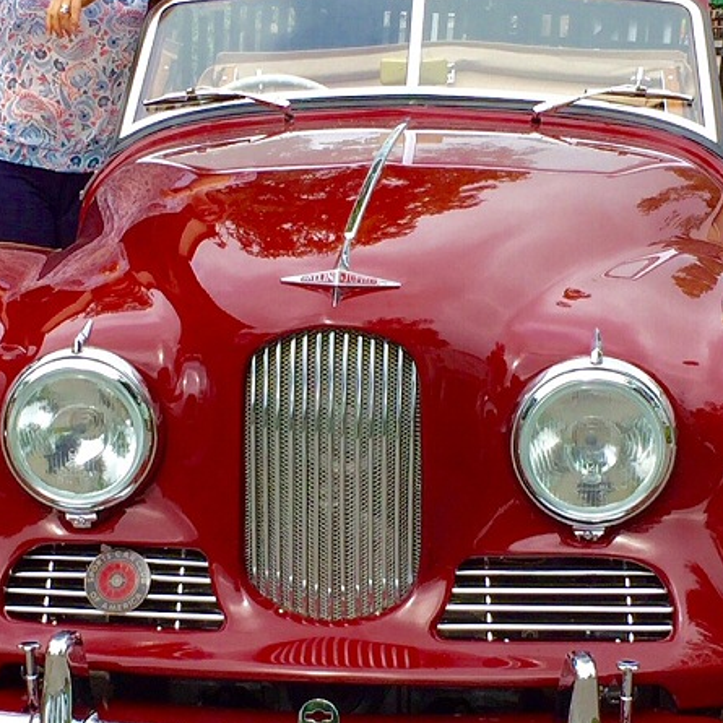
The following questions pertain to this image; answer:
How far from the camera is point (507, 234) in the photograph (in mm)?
3210

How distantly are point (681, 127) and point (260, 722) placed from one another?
194 centimetres

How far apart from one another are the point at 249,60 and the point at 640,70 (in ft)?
3.01

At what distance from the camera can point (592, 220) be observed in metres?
3.38

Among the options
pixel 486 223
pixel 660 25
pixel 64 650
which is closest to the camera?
pixel 64 650

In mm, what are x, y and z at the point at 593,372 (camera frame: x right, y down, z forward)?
(349, 17, 2830)

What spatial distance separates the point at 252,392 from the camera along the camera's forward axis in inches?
114

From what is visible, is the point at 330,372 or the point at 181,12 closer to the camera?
the point at 330,372

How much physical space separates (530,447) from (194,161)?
1.23 meters

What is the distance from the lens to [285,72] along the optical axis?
4372 mm

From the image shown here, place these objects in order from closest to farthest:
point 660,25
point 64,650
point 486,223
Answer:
point 64,650
point 486,223
point 660,25

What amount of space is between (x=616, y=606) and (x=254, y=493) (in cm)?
58

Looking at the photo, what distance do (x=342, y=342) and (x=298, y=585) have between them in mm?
379

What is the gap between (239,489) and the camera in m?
2.90

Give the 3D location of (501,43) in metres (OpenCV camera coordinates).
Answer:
(0.32, -0.73, 4.32)

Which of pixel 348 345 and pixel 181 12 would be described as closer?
pixel 348 345

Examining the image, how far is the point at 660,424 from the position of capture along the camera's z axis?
2.83m

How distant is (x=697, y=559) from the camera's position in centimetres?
285

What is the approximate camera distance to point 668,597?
2.84m

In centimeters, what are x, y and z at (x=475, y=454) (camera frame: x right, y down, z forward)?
(17, 14, 289)

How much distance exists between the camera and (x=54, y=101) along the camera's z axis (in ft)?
14.6

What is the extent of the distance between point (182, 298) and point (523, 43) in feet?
5.27
